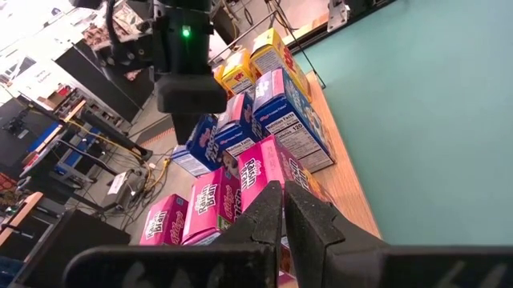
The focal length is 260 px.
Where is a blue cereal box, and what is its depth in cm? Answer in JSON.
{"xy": [285, 115], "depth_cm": 27.9}
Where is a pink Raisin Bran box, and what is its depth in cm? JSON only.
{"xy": [163, 231], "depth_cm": 24.5}
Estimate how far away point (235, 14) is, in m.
4.60
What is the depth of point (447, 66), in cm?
36.7
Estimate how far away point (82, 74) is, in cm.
461.2
